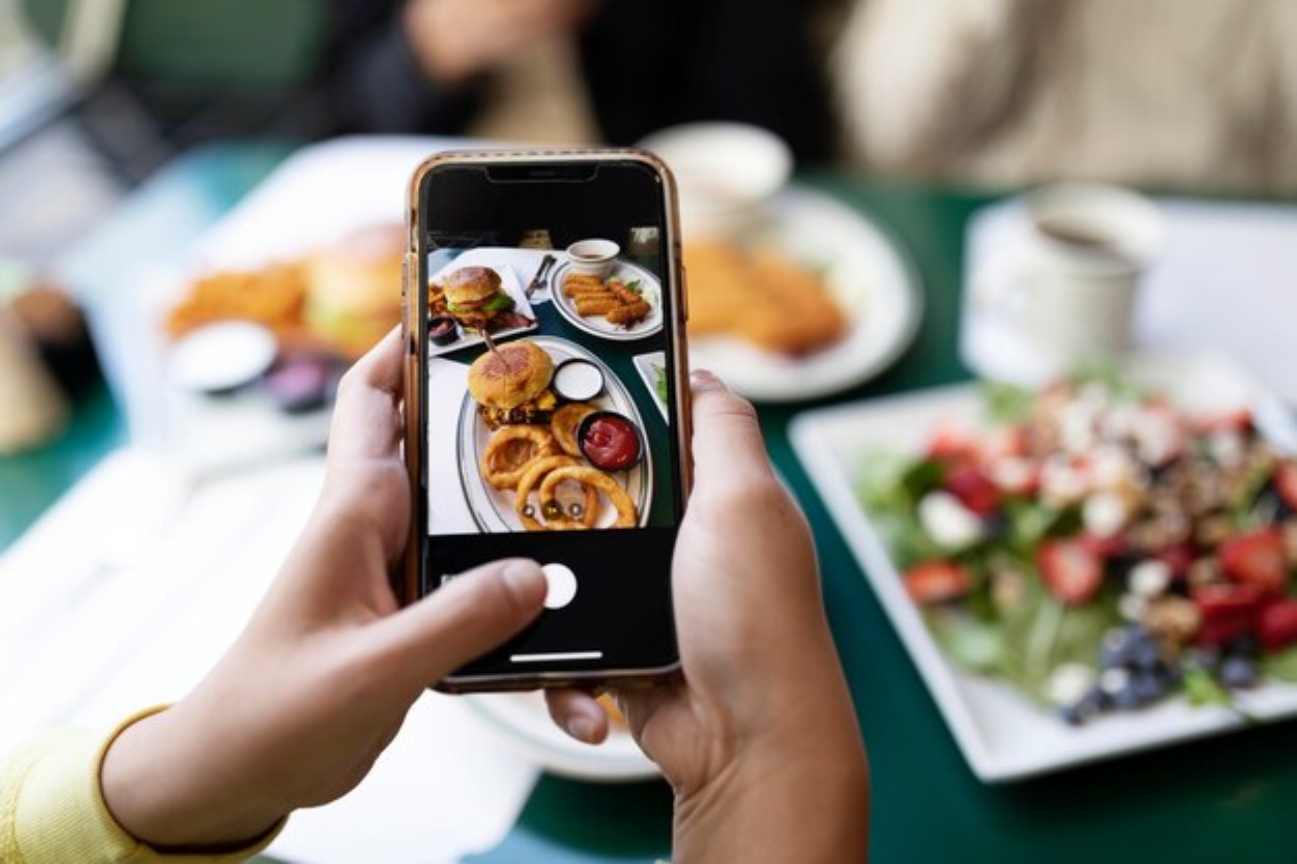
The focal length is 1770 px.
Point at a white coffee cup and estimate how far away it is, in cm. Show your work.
Location: (1080, 270)
Edges: (1047, 361), (1111, 187)
Span in pixels = √((1111 - 1047)² + (361 - 187)²) = 185 px
Real span ≈ 10.6 cm
Distance = focal length × real span / span in pixels = 1770 × 10.6 / 185 = 101.4 cm
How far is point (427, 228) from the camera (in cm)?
66.2
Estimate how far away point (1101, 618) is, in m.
0.859
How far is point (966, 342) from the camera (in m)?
1.029
